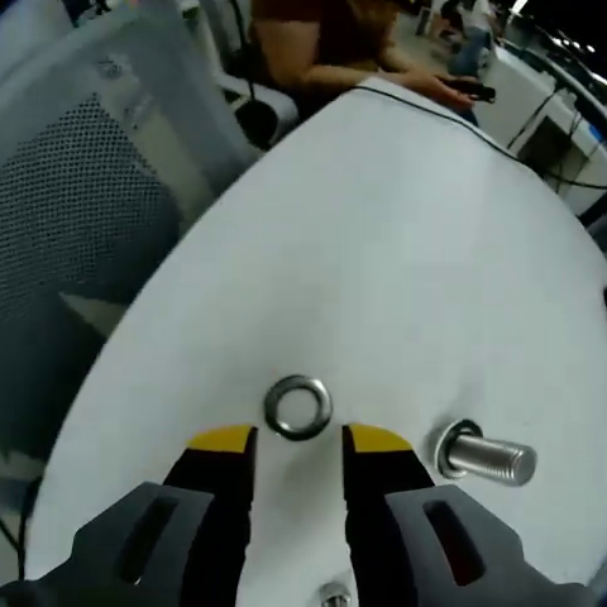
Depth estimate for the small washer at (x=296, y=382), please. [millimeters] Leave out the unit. 139
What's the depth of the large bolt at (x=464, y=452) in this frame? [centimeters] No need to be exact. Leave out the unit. 10
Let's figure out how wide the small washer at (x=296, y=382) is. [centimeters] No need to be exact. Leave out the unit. 4
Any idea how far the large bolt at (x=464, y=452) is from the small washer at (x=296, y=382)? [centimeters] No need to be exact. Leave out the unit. 10
